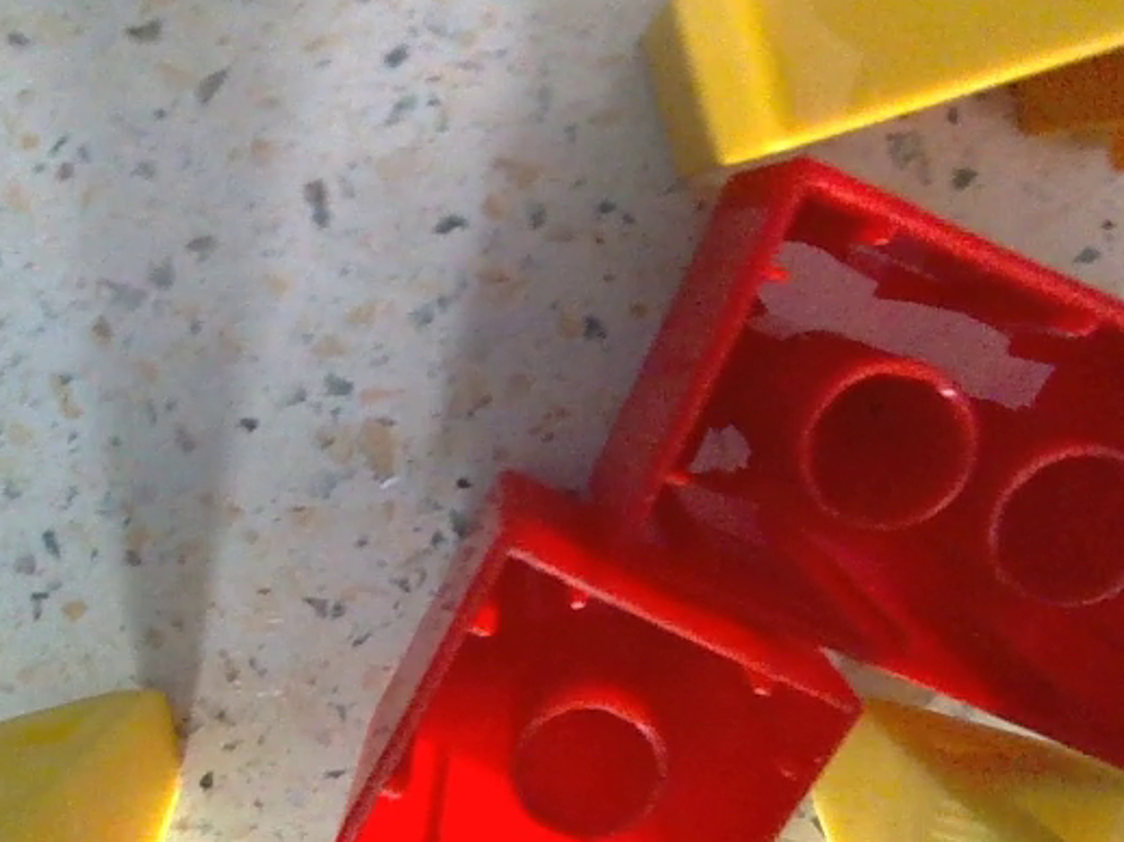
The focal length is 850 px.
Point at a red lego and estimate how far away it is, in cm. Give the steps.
Location: (882, 404)
Opposite edges: (864, 657), (1043, 267)
Size in pixels = √((1043 − 864)² + (657 − 267)²) = 429 px
Actual size ≈ 2.9 cm
Distance from the camera = focal length × actual size / size in pixels = 850 × 2.9 / 429 = 5.7 cm
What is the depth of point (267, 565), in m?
0.089
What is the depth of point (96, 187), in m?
0.081
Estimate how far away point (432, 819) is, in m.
0.064
